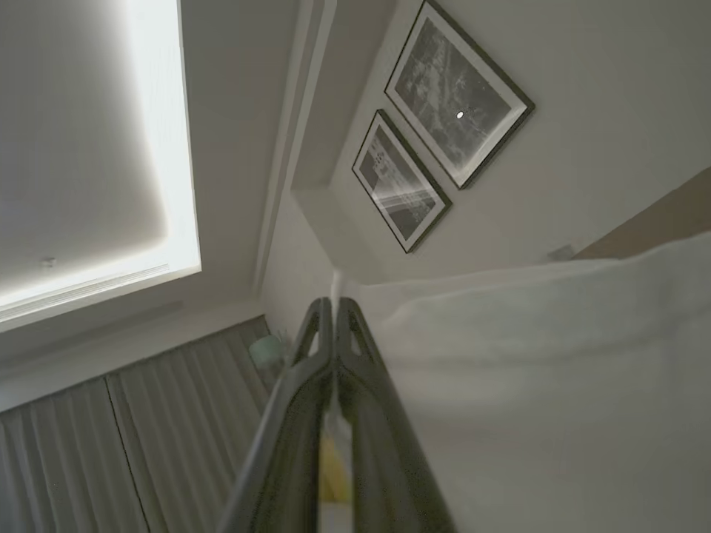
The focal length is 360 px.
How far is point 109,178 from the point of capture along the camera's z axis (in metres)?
1.962

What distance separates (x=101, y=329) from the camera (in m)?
2.887

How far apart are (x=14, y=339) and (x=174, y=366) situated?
1226mm

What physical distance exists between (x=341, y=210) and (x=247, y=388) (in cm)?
207.2

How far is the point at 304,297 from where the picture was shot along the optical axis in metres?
2.564

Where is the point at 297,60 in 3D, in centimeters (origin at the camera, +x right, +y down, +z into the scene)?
(-27.9, -98.4, 173.5)

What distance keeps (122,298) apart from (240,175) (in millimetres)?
1439

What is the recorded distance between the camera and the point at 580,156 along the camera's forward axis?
1143 millimetres

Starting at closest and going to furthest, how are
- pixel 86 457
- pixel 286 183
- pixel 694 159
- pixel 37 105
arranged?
pixel 694 159 < pixel 37 105 < pixel 286 183 < pixel 86 457

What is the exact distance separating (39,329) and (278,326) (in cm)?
186.0

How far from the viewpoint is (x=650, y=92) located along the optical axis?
959 millimetres

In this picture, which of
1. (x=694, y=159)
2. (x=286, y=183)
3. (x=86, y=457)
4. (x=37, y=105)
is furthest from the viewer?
(x=86, y=457)

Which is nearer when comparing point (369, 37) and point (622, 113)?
point (622, 113)

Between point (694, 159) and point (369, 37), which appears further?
point (369, 37)

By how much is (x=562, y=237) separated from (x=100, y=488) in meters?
3.531

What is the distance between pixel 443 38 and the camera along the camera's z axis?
136.6 centimetres

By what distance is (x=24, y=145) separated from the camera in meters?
1.570

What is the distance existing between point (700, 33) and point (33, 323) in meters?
3.582

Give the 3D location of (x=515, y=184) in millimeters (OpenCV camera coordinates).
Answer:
(571, -292, 1335)

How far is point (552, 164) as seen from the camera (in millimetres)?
1214

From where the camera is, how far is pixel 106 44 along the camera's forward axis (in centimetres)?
143.5

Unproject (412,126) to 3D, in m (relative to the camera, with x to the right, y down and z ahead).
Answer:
(0.243, -0.606, 1.608)

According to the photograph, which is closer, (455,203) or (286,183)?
(455,203)
